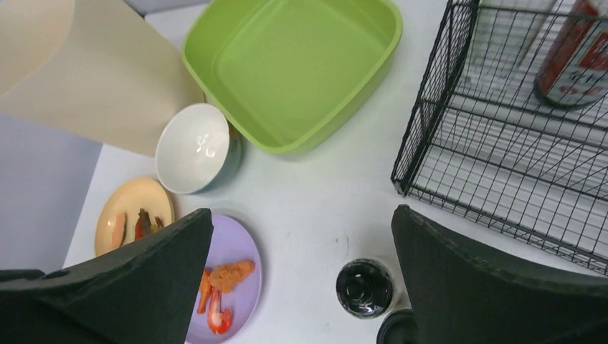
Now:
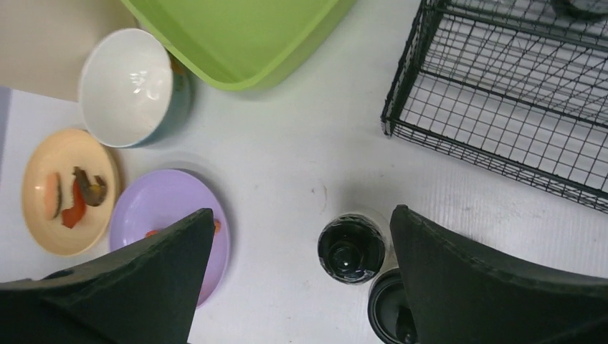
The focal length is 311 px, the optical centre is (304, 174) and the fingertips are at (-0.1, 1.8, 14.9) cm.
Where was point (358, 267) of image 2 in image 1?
[369, 299]
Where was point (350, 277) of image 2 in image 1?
[362, 309]
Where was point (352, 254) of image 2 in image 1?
[363, 287]
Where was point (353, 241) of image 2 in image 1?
[365, 278]
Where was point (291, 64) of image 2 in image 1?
[323, 134]
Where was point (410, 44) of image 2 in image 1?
[410, 125]
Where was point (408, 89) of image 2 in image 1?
[418, 158]
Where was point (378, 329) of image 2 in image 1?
out of view
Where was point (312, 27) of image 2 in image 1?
[340, 107]
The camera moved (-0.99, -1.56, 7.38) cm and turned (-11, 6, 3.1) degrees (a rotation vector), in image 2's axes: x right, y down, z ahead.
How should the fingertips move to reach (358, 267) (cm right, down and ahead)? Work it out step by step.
Same point in image 1: (369, 299)
Lens distortion: small
Corrected for the turn = (369, 299) rotated by (11, -6, -3.1) degrees = (338, 230)
Shift in y = 230 - 267 = -37 px
Pixels from centre = 230 - 174 = 56 px
Depth = (focal length * move down - pixels from centre * move ahead) / shift = (311 * (-1.56) - 56 * 7.38) / (-37) = (-485.16 - 413.28) / (-37) = -898.44 / (-37) = 24.3 cm
Right of the camera = (x - centre x) * depth / focal length = (358 - 304) * 24.3 / 311 = 4.2 cm
Down from the camera = (y - centre y) * depth / focal length = (267 - 174) * 24.3 / 311 = 7.3 cm
Offset = (right, down, depth) - fingertips = (4.2, 7.3, 24.3) - (-0.1, 1.8, 14.9) = (4.3, 5.5, 9.4) cm
Between the fingers? no
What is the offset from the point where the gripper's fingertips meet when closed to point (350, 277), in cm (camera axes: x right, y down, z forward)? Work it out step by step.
Same point in image 1: (362, 309)
Lens distortion: small
Corrected for the turn = (362, 309) rotated by (11, -6, -3.1) degrees = (331, 239)
Shift in y = 239 - 277 = -38 px
Pixels from centre = 239 - 174 = 65 px
Depth = (focal length * move down - pixels from centre * move ahead) / shift = (311 * (-1.56) - 65 * 7.38) / (-38) = (-485.16 - 479.7) / (-38) = -964.86 / (-38) = 25.4 cm
Right of the camera = (x - centre x) * depth / focal length = (350 - 304) * 25.4 / 311 = 3.8 cm
Down from the camera = (y - centre y) * depth / focal length = (277 - 174) * 25.4 / 311 = 8.4 cm
Offset = (right, down, depth) - fingertips = (3.8, 8.4, 25.4) - (-0.1, 1.8, 14.9) = (3.9, 6.6, 10.5) cm
Between the fingers? no
